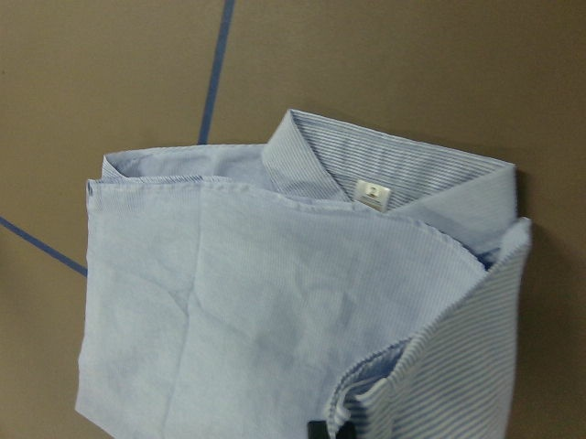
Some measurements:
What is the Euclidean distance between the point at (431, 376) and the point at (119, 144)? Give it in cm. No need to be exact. 37
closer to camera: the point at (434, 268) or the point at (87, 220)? point at (434, 268)
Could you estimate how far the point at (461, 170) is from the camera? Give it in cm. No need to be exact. 28
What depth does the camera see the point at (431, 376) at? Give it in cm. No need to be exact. 19
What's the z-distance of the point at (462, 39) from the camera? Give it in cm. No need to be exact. 28
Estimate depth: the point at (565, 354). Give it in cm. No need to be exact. 27
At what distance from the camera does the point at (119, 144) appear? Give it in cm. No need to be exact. 44
